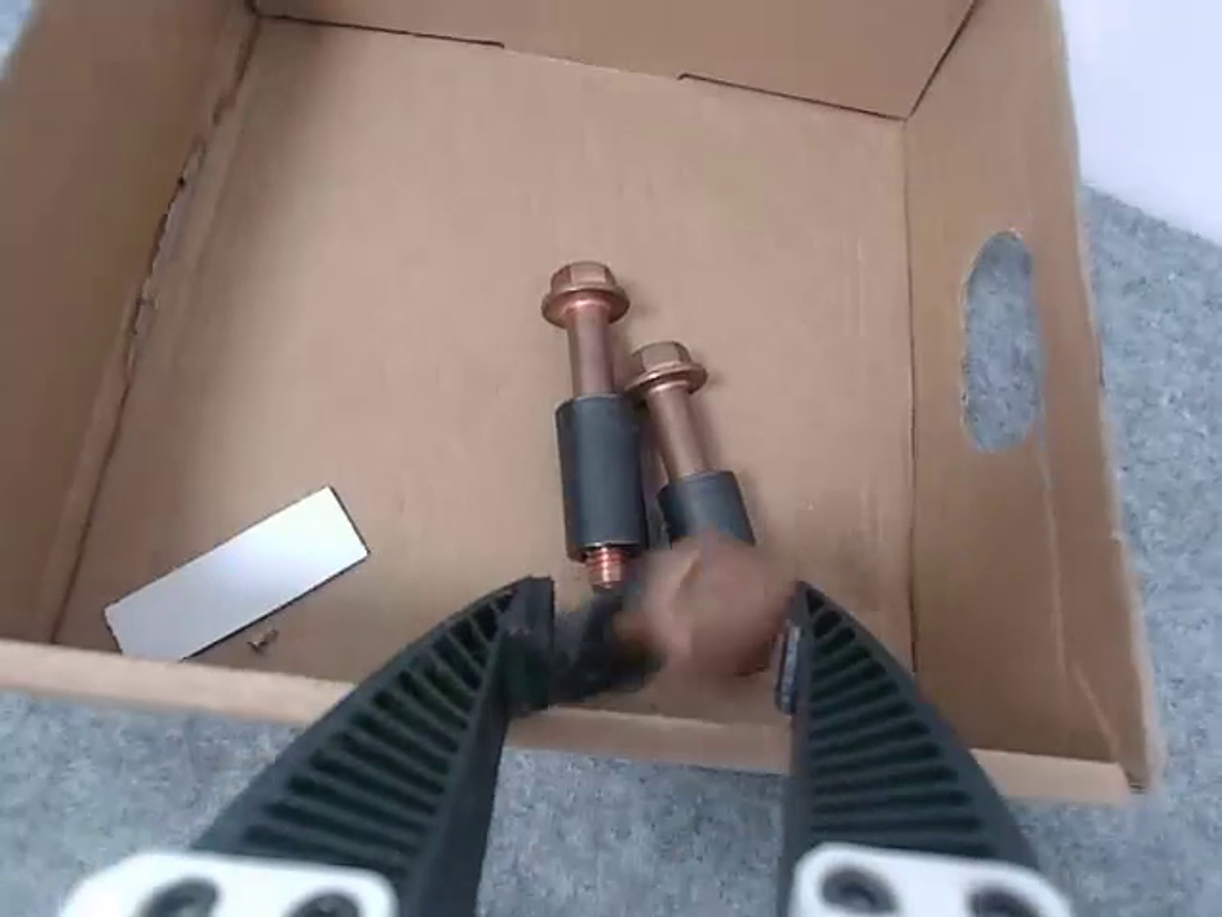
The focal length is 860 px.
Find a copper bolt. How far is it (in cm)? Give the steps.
Position in the image: (669, 373)
Edges: (647, 345), (709, 469)
Size in pixels = √((709 - 647)² + (469 - 345)²) = 139 px
Actual size ≈ 3.2 cm
Distance = focal length × actual size / size in pixels = 860 × 3.2 / 139 = 19.8 cm
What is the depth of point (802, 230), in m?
0.233
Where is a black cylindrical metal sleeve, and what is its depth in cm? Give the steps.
Position in the image: (596, 425)
Edges: (594, 397), (607, 545)
Size in pixels = √((607 - 594)² + (545 - 397)²) = 149 px
Actual size ≈ 3.4 cm
Distance = focal length × actual size / size in pixels = 860 × 3.4 / 149 = 19.6 cm
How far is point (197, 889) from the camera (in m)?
0.070
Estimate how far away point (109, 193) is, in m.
0.178
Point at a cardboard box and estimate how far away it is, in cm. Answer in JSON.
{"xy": [291, 218], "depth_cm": 21.2}
